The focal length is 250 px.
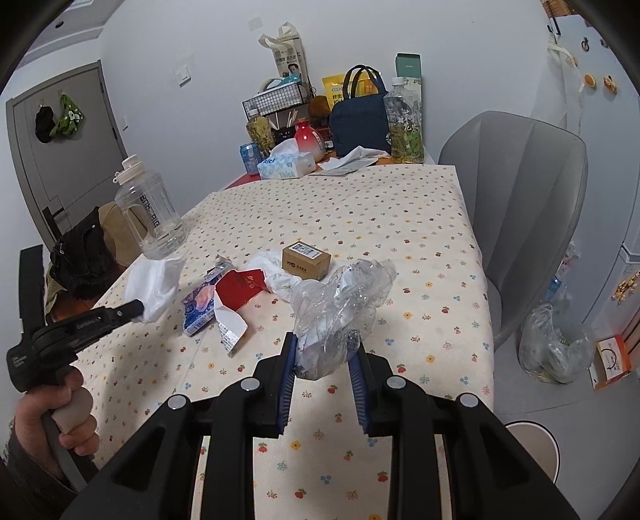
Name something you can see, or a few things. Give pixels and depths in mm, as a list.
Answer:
- small cardboard box (306, 262): 260 mm
- worktop (400, 224): 340 mm
- blue tissue box (286, 165): 583 mm

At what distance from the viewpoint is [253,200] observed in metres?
0.55

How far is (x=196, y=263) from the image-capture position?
0.39m

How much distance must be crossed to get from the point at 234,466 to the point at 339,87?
0.93 metres

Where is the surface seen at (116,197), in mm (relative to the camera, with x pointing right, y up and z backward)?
(-418, 158, -357)

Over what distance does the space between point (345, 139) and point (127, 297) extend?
654 mm

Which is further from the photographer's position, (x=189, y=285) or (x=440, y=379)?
(x=189, y=285)

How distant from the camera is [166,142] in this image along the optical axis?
1.14 meters

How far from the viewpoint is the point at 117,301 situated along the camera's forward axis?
36.5 centimetres

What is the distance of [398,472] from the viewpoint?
0.140ft

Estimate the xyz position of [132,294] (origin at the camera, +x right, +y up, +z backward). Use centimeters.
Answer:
(-22.1, -2.3, -22.8)

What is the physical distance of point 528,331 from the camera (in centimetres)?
68.6

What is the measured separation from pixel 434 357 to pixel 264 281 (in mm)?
187

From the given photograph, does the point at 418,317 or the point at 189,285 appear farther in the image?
the point at 189,285

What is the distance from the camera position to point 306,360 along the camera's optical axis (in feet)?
0.34

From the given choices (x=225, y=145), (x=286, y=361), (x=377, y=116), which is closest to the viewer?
(x=286, y=361)

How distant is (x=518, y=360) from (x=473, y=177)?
0.78 metres

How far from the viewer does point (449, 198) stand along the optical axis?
0.38m
